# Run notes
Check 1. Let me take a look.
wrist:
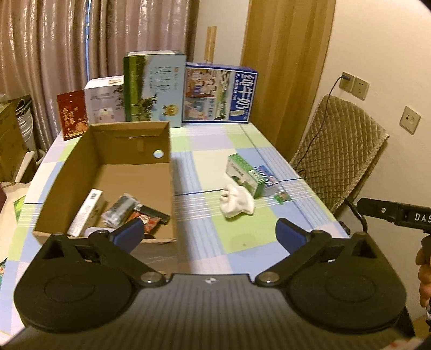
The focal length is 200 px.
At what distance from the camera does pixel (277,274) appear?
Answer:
~0.061m
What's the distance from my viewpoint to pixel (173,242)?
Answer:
~0.227m
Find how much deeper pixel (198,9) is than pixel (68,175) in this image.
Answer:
~0.816m
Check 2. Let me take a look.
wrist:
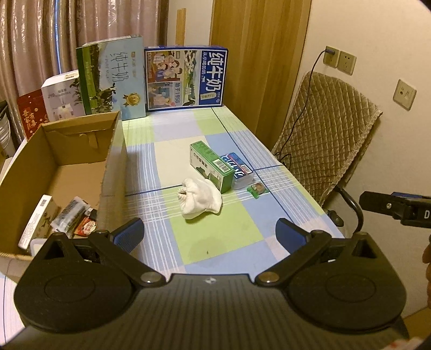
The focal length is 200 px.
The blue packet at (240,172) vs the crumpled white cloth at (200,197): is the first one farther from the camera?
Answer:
Yes
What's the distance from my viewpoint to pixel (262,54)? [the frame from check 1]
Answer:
~0.747m
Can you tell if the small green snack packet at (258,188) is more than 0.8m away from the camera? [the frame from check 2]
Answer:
No
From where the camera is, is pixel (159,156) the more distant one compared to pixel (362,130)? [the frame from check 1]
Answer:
No
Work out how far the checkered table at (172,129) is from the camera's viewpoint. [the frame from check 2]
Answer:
~0.588m
